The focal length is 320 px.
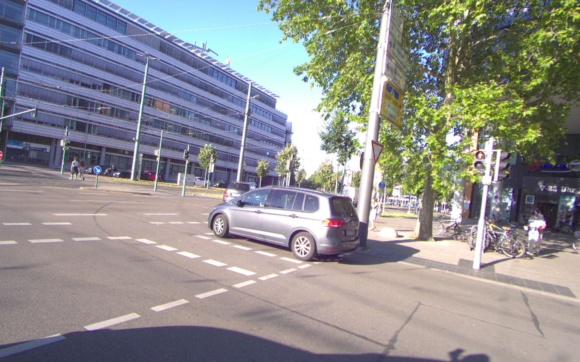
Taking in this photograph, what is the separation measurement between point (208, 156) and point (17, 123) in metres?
25.3

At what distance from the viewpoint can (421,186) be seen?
38.9 ft

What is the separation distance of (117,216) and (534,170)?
38.8m

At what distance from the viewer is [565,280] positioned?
333 inches

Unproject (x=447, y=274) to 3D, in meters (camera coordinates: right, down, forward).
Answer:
(4.01, 2.30, 8.06)

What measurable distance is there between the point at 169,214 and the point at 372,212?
9.07 meters

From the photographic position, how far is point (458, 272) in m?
8.32

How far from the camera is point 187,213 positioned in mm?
13722

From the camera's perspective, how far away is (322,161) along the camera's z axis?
4689cm

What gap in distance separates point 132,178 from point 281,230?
33991 mm

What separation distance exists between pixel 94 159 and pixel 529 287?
201ft

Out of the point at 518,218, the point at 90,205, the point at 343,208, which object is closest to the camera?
the point at 343,208

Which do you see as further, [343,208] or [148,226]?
[148,226]

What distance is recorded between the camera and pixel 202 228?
33.6 feet

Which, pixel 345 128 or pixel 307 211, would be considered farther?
pixel 345 128

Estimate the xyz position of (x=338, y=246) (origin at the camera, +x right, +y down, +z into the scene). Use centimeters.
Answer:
(106, 140, 692)

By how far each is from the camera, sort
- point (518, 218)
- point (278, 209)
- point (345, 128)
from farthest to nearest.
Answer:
point (518, 218), point (345, 128), point (278, 209)

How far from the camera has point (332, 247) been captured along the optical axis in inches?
272

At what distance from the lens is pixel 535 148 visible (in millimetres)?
17363

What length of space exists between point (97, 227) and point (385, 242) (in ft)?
30.8

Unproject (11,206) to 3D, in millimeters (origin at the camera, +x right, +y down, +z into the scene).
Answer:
(-8272, 733, 9216)

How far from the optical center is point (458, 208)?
86.2ft
